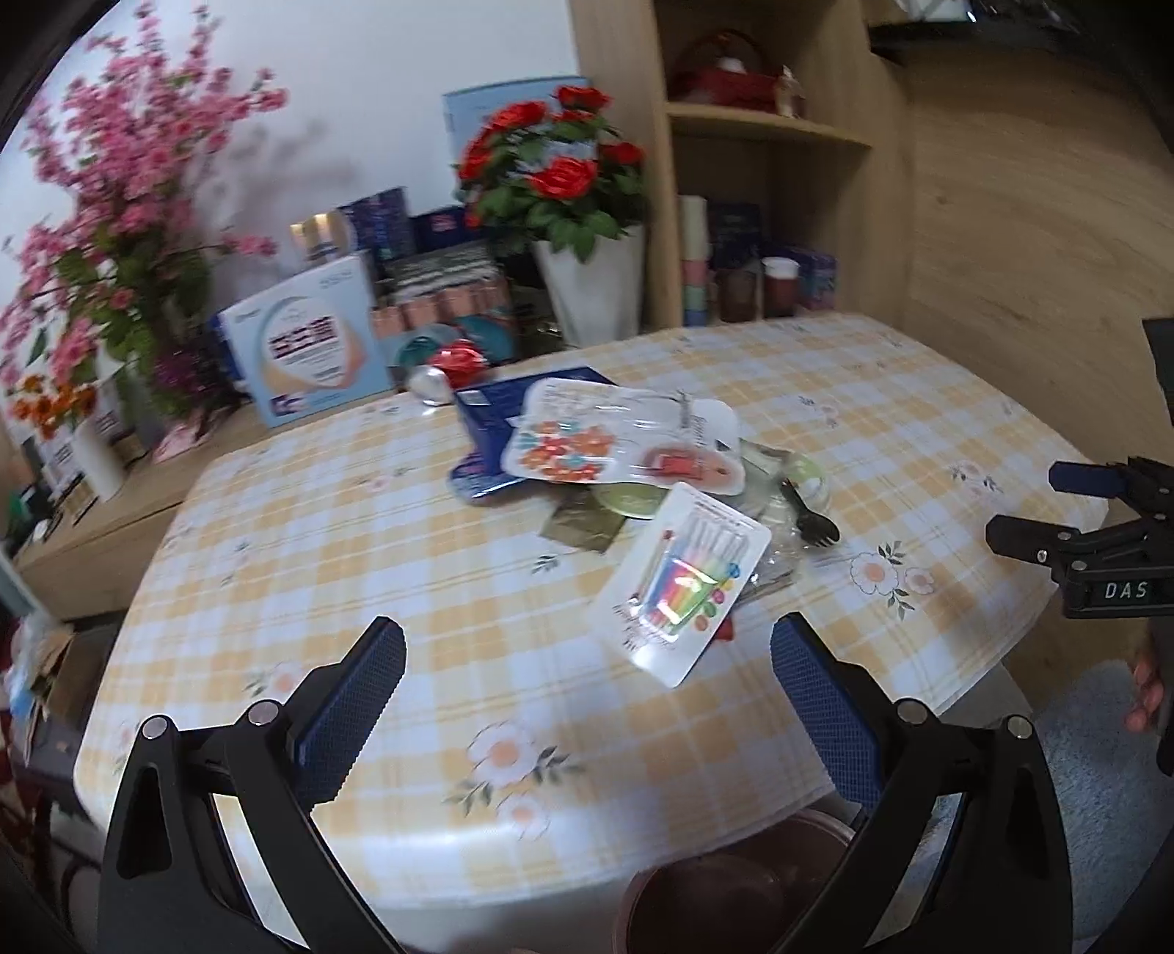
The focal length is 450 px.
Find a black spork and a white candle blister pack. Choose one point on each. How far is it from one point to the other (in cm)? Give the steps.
Black spork: pixel (808, 514), depth ~ 28.5 cm
White candle blister pack: pixel (683, 580), depth ~ 25.2 cm
Difference in the image plane ~ 10.4 cm
Depth difference = 28.5 - 25.2 = 3.3 cm
Straight-line distance = sqrt(difference in the image plane**2 + depth difference**2) = sqrt(10.4**2 + 3.3**2) = 10.9 cm
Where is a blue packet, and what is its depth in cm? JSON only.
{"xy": [491, 426], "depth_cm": 36.1}
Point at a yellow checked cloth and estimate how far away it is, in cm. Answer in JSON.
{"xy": [366, 529], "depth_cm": 36.7}
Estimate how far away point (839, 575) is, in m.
0.27
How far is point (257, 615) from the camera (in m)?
0.29
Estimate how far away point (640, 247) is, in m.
0.61
